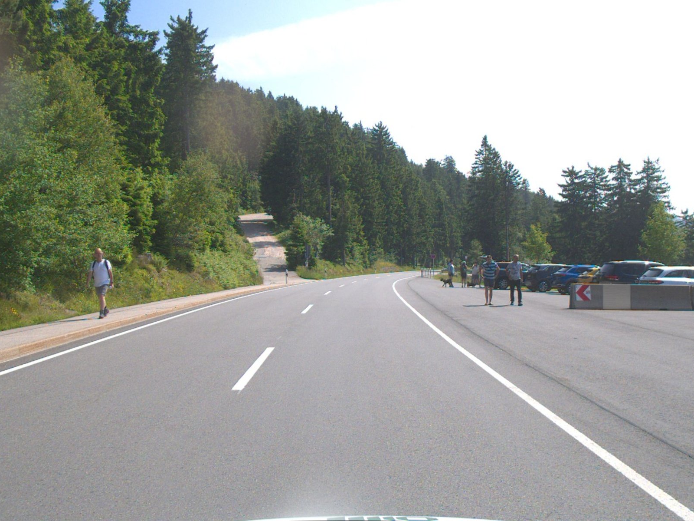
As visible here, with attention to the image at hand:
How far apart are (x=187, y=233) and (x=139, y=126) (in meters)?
5.93

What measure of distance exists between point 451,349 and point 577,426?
5.51 metres

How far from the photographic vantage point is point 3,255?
19540 mm

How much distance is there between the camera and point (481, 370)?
995 cm

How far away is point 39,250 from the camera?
61.3 feet

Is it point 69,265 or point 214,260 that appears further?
point 214,260

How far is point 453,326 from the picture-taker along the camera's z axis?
16576mm

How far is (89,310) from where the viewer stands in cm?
2083

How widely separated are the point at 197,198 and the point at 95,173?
17.1 meters

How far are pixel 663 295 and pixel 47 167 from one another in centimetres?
1979

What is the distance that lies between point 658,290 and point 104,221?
63.0 ft

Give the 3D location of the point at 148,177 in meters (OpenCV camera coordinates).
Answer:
(-10.52, -4.19, 37.09)

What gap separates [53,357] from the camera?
1103 cm

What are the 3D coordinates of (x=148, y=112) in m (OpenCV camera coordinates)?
(-10.47, -7.46, 36.96)

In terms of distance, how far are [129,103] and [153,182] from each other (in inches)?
182

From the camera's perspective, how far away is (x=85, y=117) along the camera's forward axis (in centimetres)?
2440

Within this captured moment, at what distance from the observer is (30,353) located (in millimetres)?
11349

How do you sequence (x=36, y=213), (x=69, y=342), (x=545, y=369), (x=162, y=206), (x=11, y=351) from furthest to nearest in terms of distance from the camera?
(x=162, y=206) → (x=36, y=213) → (x=69, y=342) → (x=11, y=351) → (x=545, y=369)

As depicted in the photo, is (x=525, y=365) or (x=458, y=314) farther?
(x=458, y=314)

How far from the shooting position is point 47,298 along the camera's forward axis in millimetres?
20393

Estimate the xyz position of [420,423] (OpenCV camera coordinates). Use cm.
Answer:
(69, 147, 664)

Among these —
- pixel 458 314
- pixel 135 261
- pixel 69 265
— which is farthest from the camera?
pixel 135 261

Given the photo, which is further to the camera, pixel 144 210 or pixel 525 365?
pixel 144 210
